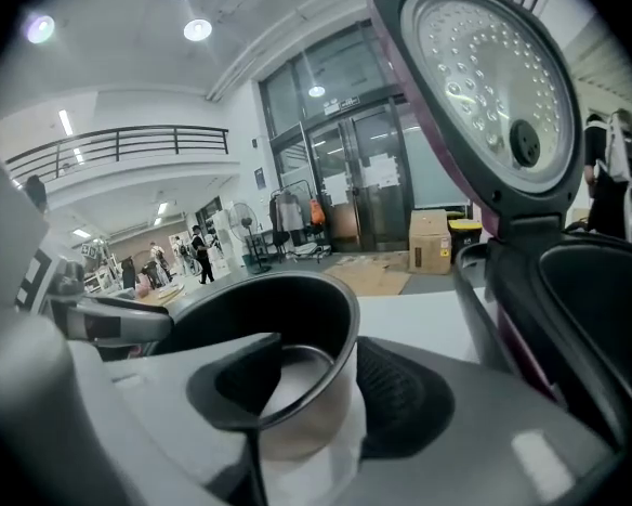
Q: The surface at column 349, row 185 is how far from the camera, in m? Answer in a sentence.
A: Measured from the camera, the surface at column 349, row 185 is 2.75 m away.
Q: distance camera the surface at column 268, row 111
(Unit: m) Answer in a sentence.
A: The range from the camera to the surface at column 268, row 111 is 3.05 m.
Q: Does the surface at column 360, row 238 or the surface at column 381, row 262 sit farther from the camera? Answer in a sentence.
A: Comparing the surface at column 360, row 238 with the surface at column 381, row 262, the object at greater depth is the surface at column 360, row 238.
